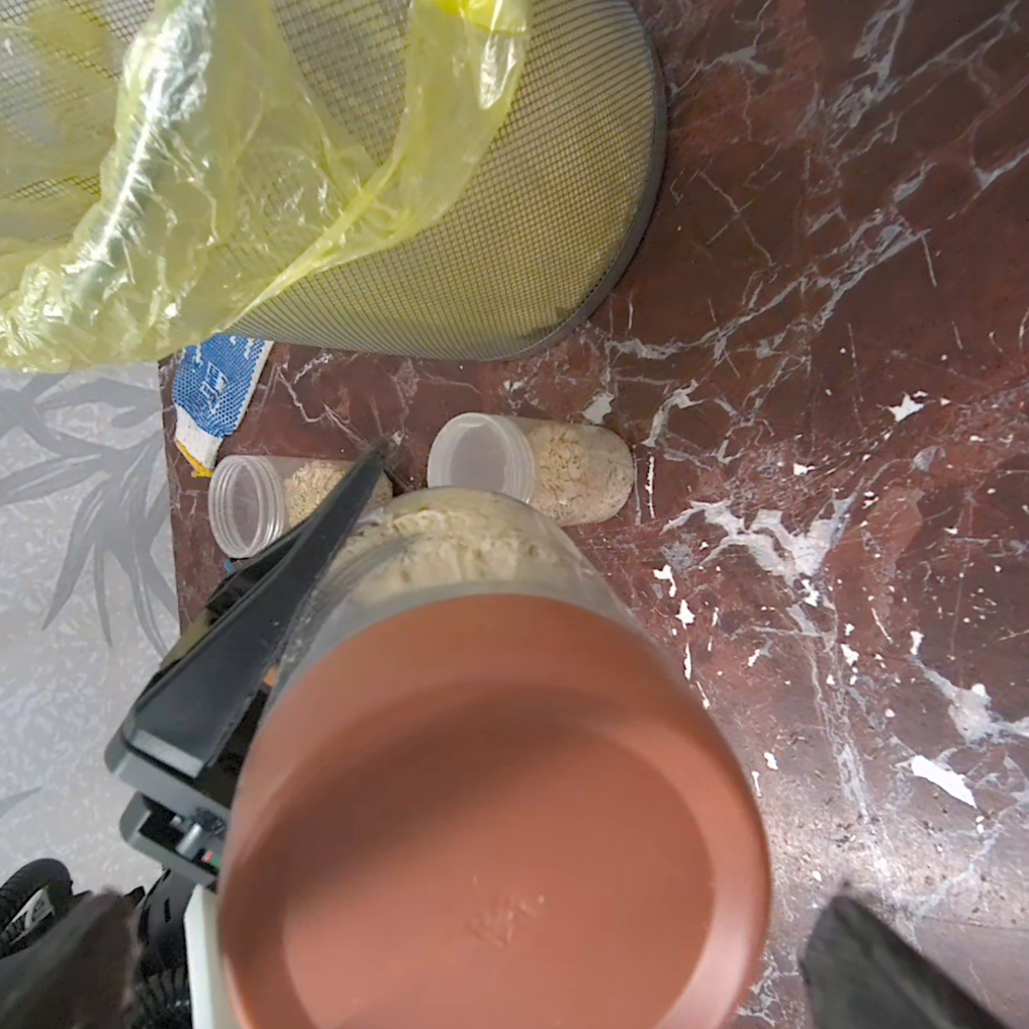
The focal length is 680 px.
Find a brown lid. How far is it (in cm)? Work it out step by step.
Pixel: (496, 862)
Edges: (224, 866), (767, 866)
Span in the image = 767 − 224 = 543 px
Physical span ≈ 7.5 cm
Depth = focal length × physical span / span in the image = 680 × 7.5 / 543 = 9.4 cm
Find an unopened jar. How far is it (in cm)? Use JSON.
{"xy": [563, 466], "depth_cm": 35.8}
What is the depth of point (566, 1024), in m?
0.10
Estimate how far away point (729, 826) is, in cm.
9.5
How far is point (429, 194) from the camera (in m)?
0.24
